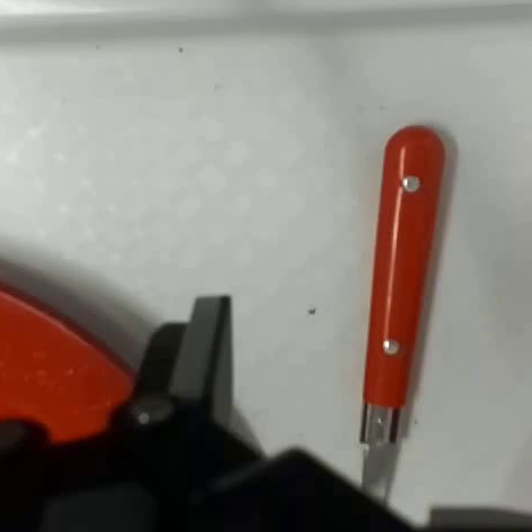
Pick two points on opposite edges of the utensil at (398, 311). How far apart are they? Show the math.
Actual size ~ 1.7 cm
Opposite edges: (370, 308), (424, 315)
Size in the image = sqrt((424 - 370)**2 + (315 - 308)**2) = 54 px
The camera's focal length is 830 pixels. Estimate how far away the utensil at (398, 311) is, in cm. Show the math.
Depth = focal length * actual size / size in the image = 830 * 1.7 / 54 = 26.1 cm
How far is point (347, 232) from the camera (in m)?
0.264
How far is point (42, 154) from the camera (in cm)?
26.8
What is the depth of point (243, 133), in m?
0.261
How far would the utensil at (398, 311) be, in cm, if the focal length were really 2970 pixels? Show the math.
Depth = focal length * actual size / size in the image = 2970 * 1.7 / 54 = 93.5 cm
